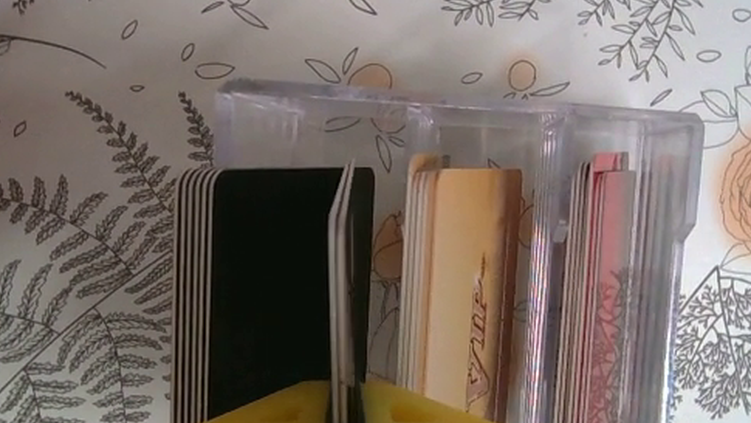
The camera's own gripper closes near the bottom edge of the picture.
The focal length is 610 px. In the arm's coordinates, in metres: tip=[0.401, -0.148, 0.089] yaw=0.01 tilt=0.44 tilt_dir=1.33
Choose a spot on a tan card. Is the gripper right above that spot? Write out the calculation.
Tan card: at (466, 284)
Where the gripper would land: (313, 308)
Gap right in the picture ≈ 0.027 m
Gap up in the picture ≈ 0.015 m
Picture right, in the arm's axes = (cos(yaw), sin(yaw)) = (cos(0.01), sin(0.01)) = (1.000, 0.010)
Picture up, in the arm's axes = (-sin(yaw), cos(yaw)) = (-0.010, 1.000)
Move = gap right × picture right + gap up × picture up = 0.027 × (1.000, 0.010) + 0.015 × (-0.010, 1.000) = (0.027, 0.015) m
Target = tip + move = (0.401, -0.148) + (0.027, 0.015) = (0.428, -0.133) m
Distance to move = √(0.027² + 0.015²) = 0.031 m
Lined up (within 0.02 m)? 0.031 ≥ 0.02, so no
